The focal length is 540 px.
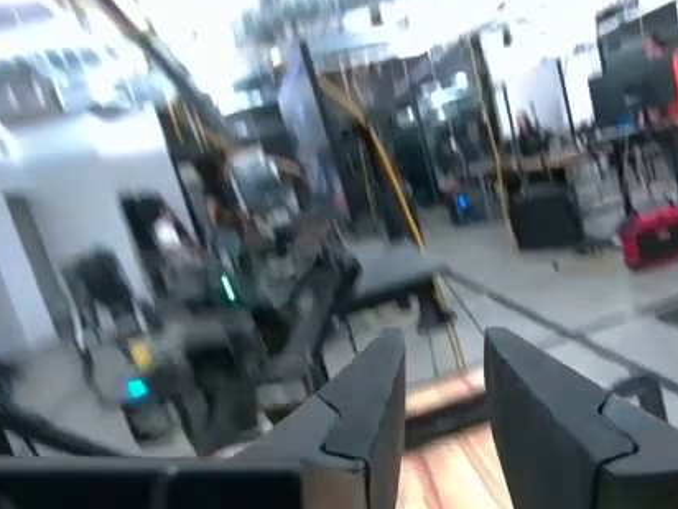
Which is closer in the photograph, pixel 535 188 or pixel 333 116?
pixel 333 116

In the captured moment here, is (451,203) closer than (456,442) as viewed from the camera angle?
No

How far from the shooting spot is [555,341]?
2837 millimetres

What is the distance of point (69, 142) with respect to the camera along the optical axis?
4.523 meters

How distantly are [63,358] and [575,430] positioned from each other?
5262 mm

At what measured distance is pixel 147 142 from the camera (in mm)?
4604

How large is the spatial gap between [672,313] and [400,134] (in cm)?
330.5

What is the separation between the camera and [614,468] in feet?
0.178

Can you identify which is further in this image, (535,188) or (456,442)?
(535,188)

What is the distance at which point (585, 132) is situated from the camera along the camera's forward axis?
4.735 metres

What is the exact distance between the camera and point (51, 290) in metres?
4.696

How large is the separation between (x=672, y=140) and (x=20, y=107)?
16.496 ft

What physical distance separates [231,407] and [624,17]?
17.870 ft

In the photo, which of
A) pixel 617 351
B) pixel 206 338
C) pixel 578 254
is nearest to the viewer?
pixel 206 338

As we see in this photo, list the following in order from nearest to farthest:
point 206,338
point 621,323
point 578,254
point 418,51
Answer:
point 206,338, point 621,323, point 578,254, point 418,51

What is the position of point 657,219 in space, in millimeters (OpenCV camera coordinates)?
(2185, -238, 3424)

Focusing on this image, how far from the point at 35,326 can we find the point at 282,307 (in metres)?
4.641

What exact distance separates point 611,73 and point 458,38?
5.579ft

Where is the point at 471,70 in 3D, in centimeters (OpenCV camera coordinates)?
(130.9, -181.4, 512.9)

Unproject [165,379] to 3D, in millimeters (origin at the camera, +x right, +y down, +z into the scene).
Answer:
(-166, 121, 539)

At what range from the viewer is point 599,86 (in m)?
3.929

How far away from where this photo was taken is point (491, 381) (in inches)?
3.80

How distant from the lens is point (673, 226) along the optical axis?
3419 mm
